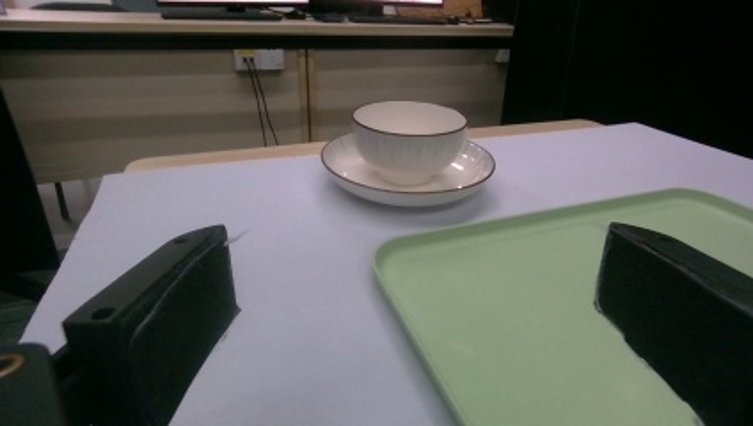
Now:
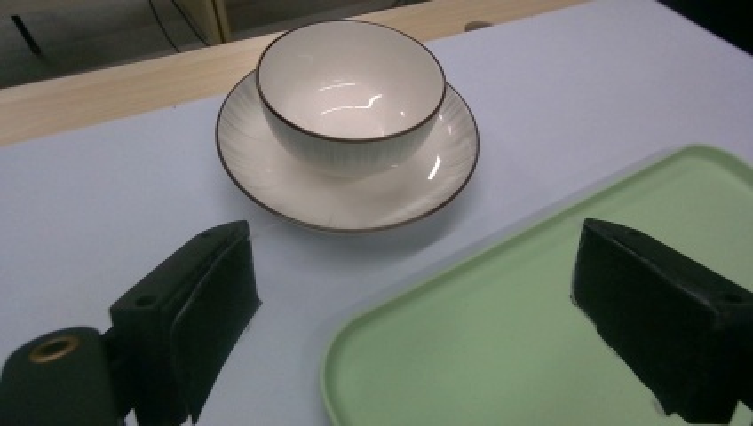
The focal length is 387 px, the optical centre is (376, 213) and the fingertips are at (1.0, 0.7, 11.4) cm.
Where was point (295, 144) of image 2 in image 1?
[372, 145]
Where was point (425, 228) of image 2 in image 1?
[456, 215]
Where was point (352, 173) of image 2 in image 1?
[404, 169]
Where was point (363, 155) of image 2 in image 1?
[412, 148]
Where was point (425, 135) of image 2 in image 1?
[453, 153]
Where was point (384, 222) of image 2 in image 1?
[425, 191]
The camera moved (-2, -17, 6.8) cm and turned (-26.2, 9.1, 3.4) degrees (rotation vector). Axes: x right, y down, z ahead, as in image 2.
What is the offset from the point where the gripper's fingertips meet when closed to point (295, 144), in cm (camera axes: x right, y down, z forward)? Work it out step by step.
In image 1: (372, 145)
Lens distortion: small
With the camera's turn undone = (372, 145) rotated by (26.2, -9.1, -3.4) degrees = (290, -71)
Shift in y = -71 - 144 = -215 px
Pixels from centre = -71 - 213 = -284 px
Depth = (focal length * move down - pixels from centre * move ahead) / shift = (387 * (-17) - (-284) * 6.8) / (-215) = (-6579 - (-1931.2)) / (-215) = -4647.8 / (-215) = 21.6 cm
Right of the camera = (x - centre x) * depth / focal length = (295 - 376) * 21.6 / 387 = -4.5 cm
Down from the camera = (y - centre y) * depth / focal length = (144 - 213) * 21.6 / 387 = -3.9 cm
From the fingertips = (right, down, depth) - fingertips = (-4.5, -3.9, 21.6) - (1.0, 0.7, 11.4) = (-5.5, -4.6, 10.2) cm
Is that point where the fingertips would close? no
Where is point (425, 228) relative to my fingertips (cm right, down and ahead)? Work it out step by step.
In image 1: (456, 215)
Lens distortion: small
With the camera's turn undone = (456, 215) rotated by (26.2, -9.1, -3.4) degrees = (392, 23)
Shift in y = 23 - 228 = -205 px
Pixels from centre = 23 - 213 = -190 px
Depth = (focal length * move down - pixels from centre * move ahead) / shift = (387 * (-17) - (-190) * 6.8) / (-205) = (-6579 - (-1292)) / (-205) = -5287 / (-205) = 25.8 cm
Right of the camera = (x - centre x) * depth / focal length = (425 - 376) * 25.8 / 387 = 3.3 cm
Down from the camera = (y - centre y) * depth / focal length = (228 - 213) * 25.8 / 387 = 1.0 cm
From the fingertips = (right, down, depth) - fingertips = (3.3, 1.0, 25.8) - (1.0, 0.7, 11.4) = (2.3, 0.3, 14.4) cm
Is that point where the fingertips would close? no
